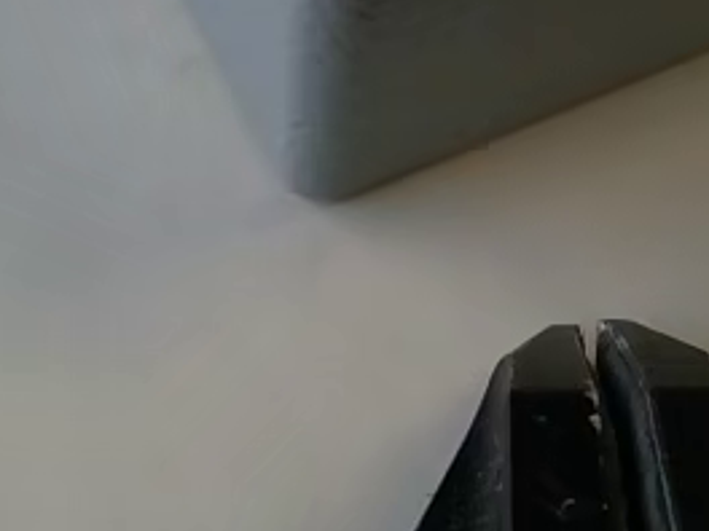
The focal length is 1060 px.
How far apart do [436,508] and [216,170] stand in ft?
0.170

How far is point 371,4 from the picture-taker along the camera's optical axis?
7.8cm

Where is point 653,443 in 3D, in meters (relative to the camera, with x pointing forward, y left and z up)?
(0.069, -0.020, -0.012)

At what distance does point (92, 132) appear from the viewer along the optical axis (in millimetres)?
112

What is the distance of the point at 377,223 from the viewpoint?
0.110 m

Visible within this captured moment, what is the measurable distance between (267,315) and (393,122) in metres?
0.023

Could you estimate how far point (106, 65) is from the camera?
0.379ft

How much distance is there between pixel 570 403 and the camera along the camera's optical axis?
0.074 m

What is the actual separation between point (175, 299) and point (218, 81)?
0.083 feet

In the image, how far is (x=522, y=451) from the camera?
0.231ft

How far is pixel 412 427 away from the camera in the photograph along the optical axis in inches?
3.97

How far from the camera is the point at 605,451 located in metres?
0.071

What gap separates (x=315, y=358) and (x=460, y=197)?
0.024 m

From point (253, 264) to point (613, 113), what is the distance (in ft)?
0.143

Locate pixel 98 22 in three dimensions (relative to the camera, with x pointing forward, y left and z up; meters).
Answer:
(0.118, 0.027, 0.026)

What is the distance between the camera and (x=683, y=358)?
0.079 meters

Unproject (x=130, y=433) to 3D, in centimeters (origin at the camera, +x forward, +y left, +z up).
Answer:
(9.9, 2.0, -1.5)

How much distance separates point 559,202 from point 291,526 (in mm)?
44
